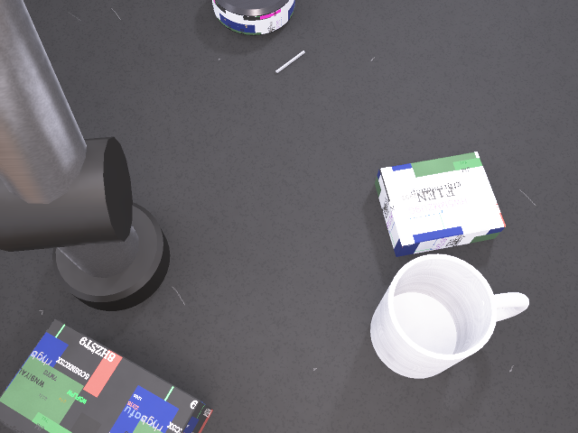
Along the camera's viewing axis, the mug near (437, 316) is 44.2 centimetres out.
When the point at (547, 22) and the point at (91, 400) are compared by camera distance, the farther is the point at (547, 22).
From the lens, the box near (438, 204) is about 45.5 centimetres away.
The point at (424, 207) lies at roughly 45.4 centimetres from the camera.
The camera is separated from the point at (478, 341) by 36.2 centimetres.
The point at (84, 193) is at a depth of 31.6 centimetres.
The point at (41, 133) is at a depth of 28.2 centimetres.
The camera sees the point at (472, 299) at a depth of 39.1 centimetres.
